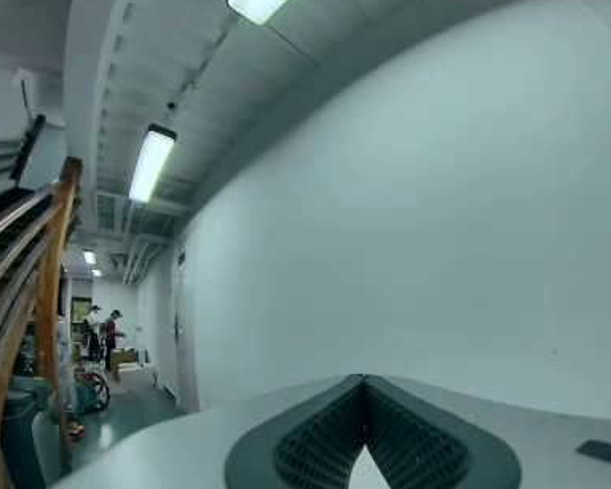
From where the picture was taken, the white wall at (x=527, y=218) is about 0.45 m away.
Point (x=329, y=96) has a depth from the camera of 1.23 m.
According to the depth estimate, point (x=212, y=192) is 2.41 m from the camera.
